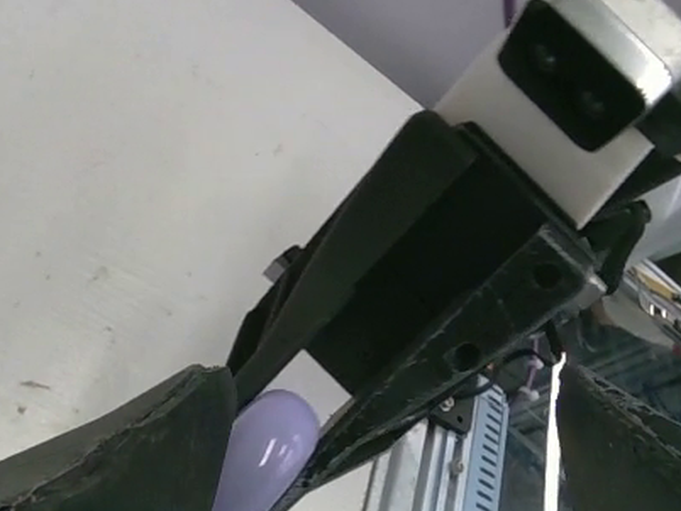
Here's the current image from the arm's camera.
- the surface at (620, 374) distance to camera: 75.6 centimetres.
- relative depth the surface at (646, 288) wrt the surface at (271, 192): 30.6 centimetres.
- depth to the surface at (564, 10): 16.1 centimetres.
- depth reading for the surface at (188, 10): 61.3 centimetres.
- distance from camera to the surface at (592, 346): 74.9 centimetres.
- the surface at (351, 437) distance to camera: 18.2 centimetres.
